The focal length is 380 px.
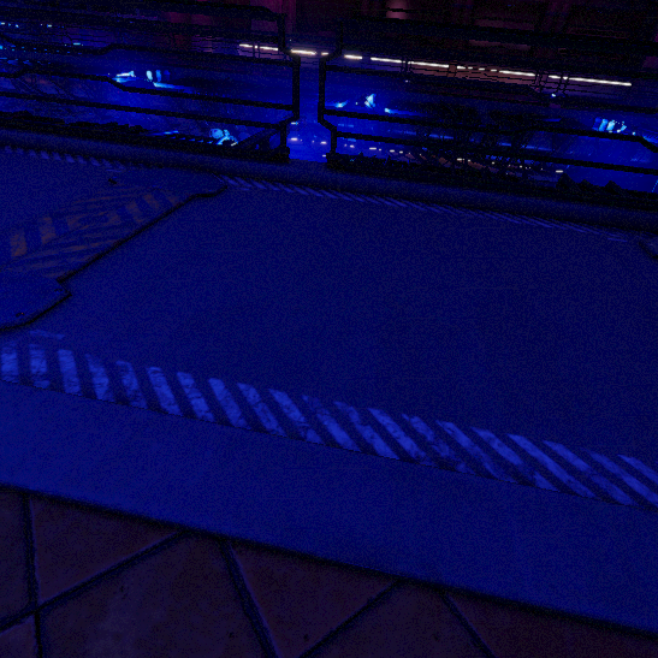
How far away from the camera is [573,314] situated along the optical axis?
2.40m

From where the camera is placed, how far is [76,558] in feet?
3.42

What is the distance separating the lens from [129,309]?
2183 millimetres

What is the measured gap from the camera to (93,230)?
2.92 m

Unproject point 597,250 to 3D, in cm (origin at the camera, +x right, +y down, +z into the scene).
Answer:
(230, -66, 325)

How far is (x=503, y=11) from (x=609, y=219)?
2528 centimetres

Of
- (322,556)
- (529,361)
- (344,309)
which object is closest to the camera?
(322,556)

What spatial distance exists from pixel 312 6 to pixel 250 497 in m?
29.6

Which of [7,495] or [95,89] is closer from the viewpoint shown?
[7,495]

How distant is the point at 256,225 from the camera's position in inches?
128

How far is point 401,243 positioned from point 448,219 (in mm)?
818

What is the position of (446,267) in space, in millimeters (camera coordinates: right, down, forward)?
(872, -446, 2826)

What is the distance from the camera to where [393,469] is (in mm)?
1263

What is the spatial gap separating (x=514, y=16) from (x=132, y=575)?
29401 millimetres

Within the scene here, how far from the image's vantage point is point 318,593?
0.99 meters

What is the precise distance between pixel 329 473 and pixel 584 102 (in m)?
4.05

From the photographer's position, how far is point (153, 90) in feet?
13.8

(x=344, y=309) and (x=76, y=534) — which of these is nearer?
(x=76, y=534)

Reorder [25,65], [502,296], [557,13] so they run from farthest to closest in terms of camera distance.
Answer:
[557,13]
[25,65]
[502,296]

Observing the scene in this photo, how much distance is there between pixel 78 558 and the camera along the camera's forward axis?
41.0 inches

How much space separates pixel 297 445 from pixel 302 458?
6 cm

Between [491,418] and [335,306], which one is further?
[335,306]

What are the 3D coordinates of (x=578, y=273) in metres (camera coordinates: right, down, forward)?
(1.89, -0.41, 2.87)
